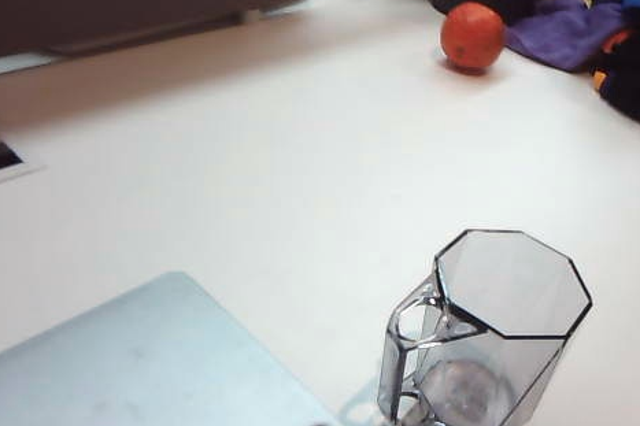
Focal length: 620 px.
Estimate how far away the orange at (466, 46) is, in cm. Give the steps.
Actual size: about 8.3 cm
Opposite edges: (455, 70), (486, 7)
Size in the image = sqrt((486 - 455)^2 + (70 - 7)^2) = 70 px
Depth = focal length * actual size / size in the image = 620 * 8.3 / 70 = 73.5 cm
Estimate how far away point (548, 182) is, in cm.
58.2
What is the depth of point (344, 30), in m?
0.787
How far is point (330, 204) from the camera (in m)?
0.500
